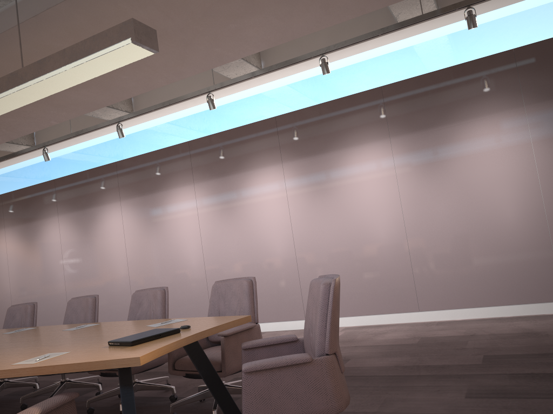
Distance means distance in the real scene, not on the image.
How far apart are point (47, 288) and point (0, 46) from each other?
20.1 ft

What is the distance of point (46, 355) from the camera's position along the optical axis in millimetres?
2556

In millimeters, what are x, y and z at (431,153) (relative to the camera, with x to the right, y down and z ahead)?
(1911, -664, 5914)

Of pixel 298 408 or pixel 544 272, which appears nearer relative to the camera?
pixel 298 408

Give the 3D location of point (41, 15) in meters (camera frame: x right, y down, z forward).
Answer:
(-1.74, -1.42, 3.55)

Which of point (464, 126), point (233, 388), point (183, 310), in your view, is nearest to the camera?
point (233, 388)

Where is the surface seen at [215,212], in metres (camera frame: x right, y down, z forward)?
(-0.94, 0.09, 7.32)

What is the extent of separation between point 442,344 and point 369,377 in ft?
3.72

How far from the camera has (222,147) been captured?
23.9 ft

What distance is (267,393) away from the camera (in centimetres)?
223

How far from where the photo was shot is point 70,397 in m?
2.15

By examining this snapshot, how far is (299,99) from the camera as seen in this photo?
7.08 meters

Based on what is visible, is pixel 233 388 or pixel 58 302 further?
pixel 58 302

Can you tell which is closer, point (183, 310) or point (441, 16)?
point (441, 16)

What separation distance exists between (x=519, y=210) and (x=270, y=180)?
3.23m

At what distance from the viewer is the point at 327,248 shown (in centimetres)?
650

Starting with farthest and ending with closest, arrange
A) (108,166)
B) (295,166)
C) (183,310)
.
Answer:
1. (108,166)
2. (183,310)
3. (295,166)

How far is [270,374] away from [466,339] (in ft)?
10.4

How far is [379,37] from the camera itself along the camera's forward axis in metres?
6.25

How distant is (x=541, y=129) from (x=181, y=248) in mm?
5231

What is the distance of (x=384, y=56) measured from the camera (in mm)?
6526

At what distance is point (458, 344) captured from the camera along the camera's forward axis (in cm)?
457

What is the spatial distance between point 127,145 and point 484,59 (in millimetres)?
5925
